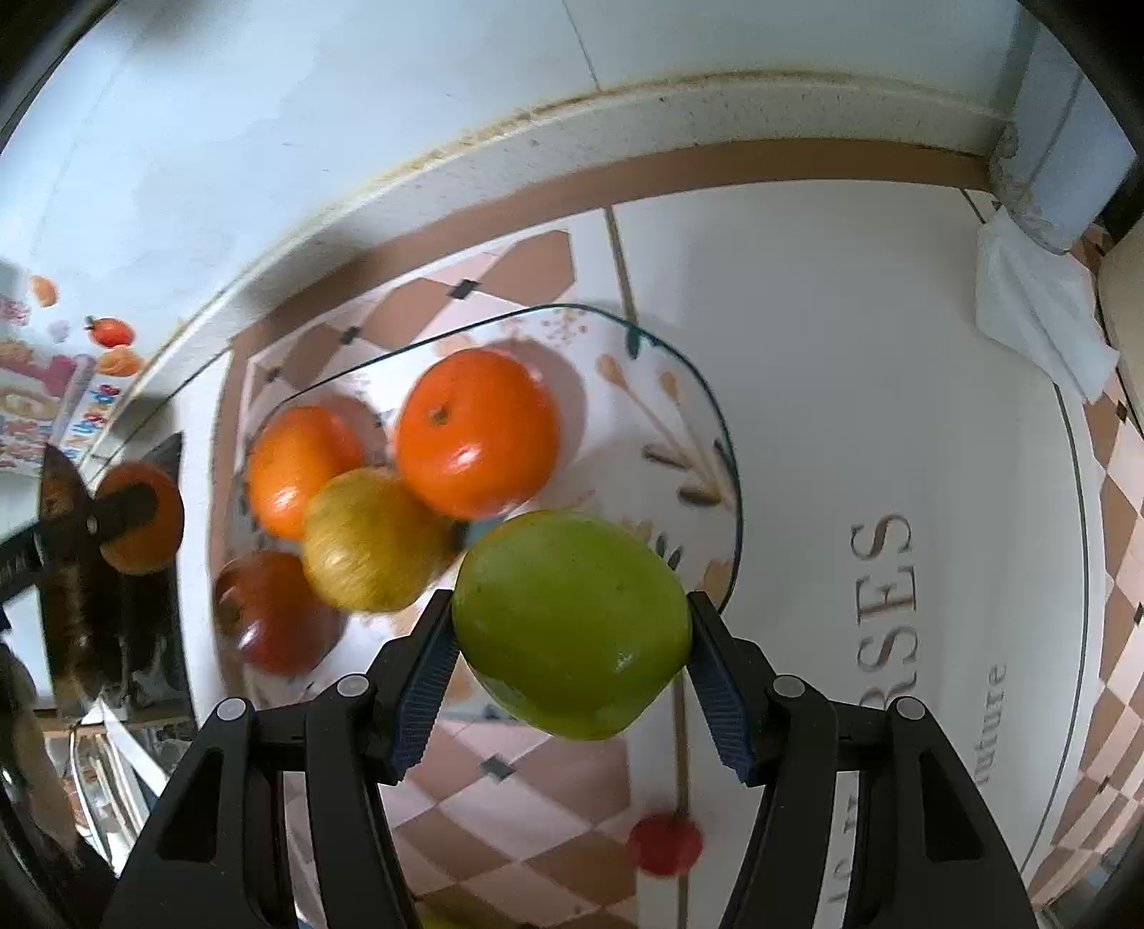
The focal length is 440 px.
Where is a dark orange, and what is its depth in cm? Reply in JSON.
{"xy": [478, 427], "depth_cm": 13.6}
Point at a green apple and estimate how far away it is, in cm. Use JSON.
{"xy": [570, 617], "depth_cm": 8.6}
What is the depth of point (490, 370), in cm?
14.1
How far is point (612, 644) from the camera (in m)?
0.085
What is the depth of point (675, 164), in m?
0.189
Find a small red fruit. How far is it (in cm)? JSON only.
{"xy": [665, 843], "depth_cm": 12.5}
